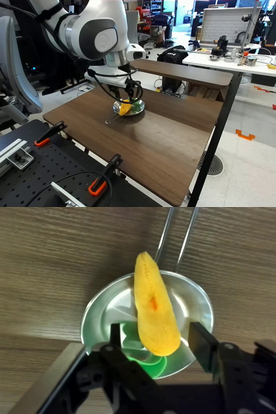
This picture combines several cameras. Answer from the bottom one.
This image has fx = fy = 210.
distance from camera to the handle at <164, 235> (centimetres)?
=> approximately 19.5 cm
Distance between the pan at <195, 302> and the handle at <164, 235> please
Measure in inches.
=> approximately 2.8 in
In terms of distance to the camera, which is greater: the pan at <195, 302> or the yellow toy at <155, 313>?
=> the pan
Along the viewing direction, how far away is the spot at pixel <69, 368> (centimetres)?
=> approximately 10.1 cm
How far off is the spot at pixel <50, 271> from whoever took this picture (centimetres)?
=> approximately 20.0 cm
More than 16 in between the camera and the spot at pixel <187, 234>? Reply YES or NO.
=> NO
